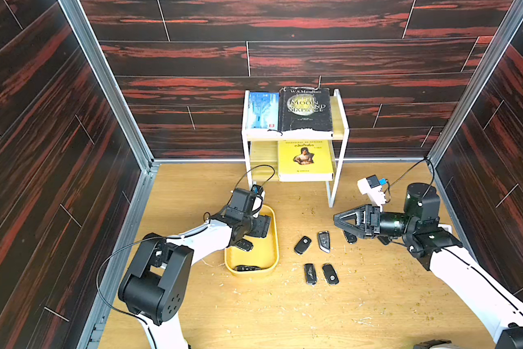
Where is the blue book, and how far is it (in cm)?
(265, 117), 86.3 cm
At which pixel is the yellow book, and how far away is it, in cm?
(298, 161), 96.6 cm
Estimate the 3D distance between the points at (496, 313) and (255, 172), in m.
0.702
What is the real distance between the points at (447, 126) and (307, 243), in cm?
68.6
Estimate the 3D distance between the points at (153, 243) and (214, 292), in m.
0.445
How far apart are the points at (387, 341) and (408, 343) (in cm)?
5.7
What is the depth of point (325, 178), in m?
0.945
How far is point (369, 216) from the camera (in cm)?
65.7
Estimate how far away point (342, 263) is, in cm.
95.5
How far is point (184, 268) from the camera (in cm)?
49.8
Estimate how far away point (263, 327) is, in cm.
83.8
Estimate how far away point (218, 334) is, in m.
0.824
